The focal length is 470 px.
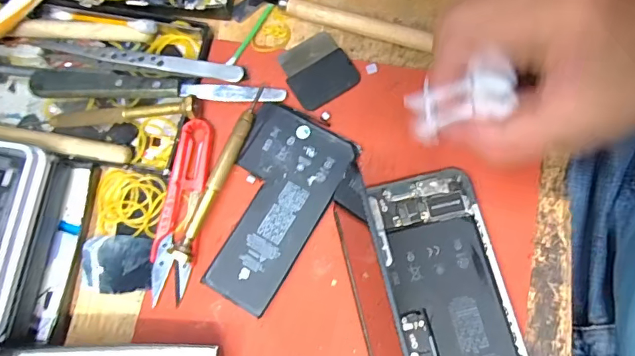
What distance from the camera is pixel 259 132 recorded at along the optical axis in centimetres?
27.0

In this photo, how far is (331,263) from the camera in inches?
10.06

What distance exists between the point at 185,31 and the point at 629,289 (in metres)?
0.353

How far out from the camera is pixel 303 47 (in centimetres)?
28.4

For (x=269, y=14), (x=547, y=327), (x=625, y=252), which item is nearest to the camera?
(x=547, y=327)

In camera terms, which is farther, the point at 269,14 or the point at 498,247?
the point at 269,14

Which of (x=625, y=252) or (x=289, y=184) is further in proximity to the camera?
(x=625, y=252)

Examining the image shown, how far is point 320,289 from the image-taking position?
0.253 metres

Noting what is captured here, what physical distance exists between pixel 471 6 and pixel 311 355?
189 millimetres

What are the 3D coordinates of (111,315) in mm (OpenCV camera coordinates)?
(-115, 77, 261)

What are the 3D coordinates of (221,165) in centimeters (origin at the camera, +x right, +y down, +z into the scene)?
(-5.3, -0.7, 25.9)

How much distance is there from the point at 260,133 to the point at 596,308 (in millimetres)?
297

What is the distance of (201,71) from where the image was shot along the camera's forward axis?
10.73 inches

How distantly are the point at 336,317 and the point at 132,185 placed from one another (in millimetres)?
140

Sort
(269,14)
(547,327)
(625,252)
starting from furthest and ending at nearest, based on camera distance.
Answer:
(625,252) → (269,14) → (547,327)

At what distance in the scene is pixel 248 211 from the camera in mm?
261

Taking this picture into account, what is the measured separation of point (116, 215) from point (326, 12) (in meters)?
0.175

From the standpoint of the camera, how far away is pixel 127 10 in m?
0.289

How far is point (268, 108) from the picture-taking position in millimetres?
273

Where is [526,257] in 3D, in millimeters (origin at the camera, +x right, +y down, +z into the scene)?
(112, 42, 249)

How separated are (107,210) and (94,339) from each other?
7.2 centimetres

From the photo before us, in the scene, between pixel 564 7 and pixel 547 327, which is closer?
pixel 564 7

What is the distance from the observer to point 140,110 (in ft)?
0.882
